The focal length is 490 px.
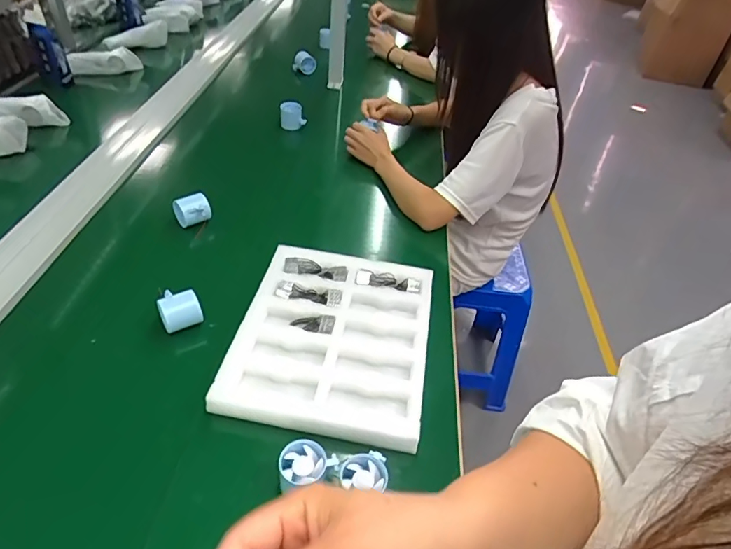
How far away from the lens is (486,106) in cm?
115.9

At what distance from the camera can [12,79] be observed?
1.402m

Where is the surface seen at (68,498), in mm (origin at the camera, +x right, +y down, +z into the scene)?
(-353, 266, 585)

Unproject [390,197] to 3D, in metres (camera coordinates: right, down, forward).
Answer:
(0.055, -0.170, 1.090)

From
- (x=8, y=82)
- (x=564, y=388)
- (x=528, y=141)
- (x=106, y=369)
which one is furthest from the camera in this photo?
(x=8, y=82)

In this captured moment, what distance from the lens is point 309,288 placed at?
0.815m

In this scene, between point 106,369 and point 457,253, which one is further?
point 457,253

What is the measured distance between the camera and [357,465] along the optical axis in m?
0.581

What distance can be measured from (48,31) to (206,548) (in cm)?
138.6

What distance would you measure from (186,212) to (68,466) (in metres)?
0.494

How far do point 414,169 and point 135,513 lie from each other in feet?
4.112

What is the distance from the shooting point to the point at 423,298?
836 millimetres

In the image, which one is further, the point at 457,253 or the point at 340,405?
the point at 457,253

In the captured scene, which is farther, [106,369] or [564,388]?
[106,369]

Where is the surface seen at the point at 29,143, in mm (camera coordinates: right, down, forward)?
(-805, -312, 1177)

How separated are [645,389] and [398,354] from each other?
1.552 ft

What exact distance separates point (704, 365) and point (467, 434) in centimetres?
156.9

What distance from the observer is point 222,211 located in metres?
1.489

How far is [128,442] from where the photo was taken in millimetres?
628

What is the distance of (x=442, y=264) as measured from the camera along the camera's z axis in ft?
3.350

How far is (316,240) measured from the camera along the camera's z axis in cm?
151.9

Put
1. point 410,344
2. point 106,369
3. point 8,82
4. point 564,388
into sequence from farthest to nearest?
point 8,82 → point 410,344 → point 106,369 → point 564,388

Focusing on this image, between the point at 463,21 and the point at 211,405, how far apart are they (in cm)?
79.3
